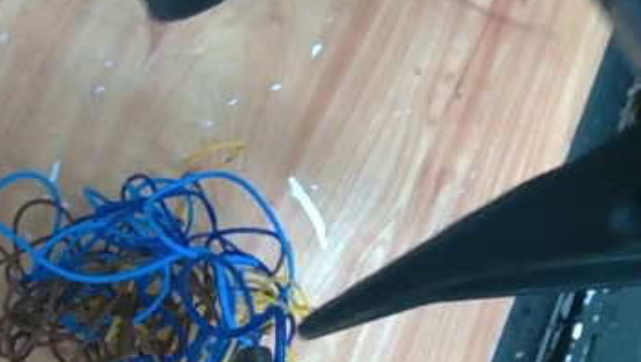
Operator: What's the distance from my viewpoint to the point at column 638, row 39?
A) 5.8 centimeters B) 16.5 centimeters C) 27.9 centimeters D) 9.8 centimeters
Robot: B)
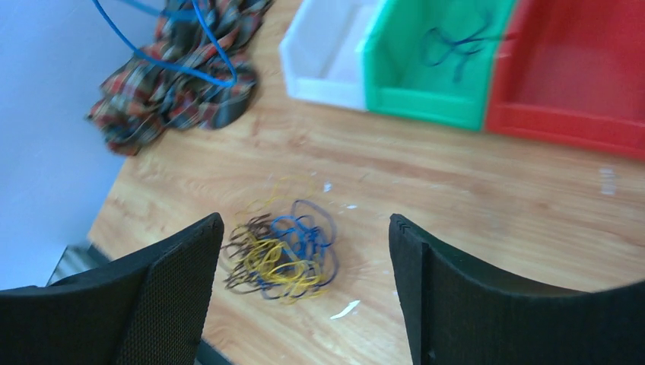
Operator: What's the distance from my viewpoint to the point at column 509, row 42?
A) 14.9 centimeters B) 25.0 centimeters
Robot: B)
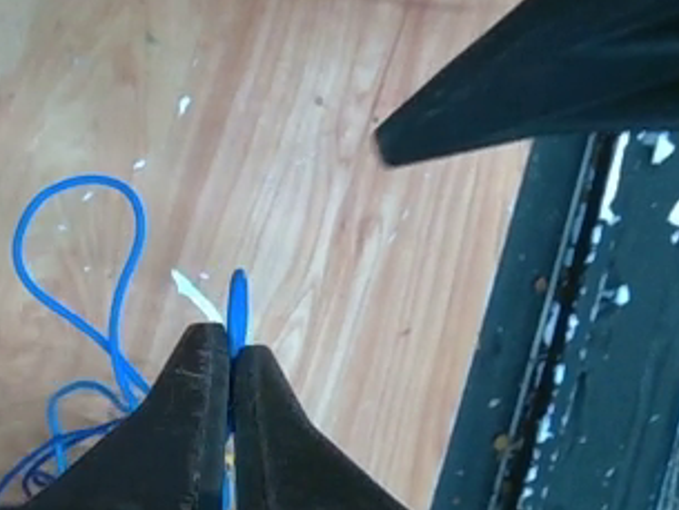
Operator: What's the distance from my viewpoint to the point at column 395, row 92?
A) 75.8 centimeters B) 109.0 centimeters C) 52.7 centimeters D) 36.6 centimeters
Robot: D)
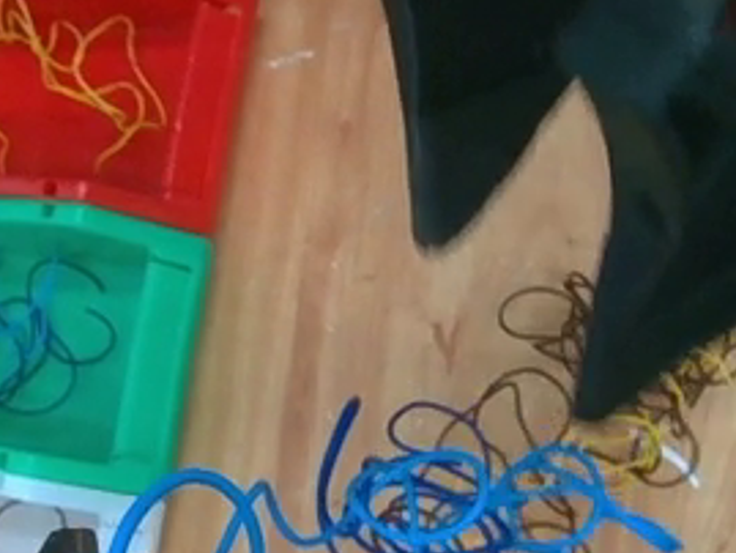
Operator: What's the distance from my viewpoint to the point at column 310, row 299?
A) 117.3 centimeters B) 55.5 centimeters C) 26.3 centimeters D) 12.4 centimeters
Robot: B)
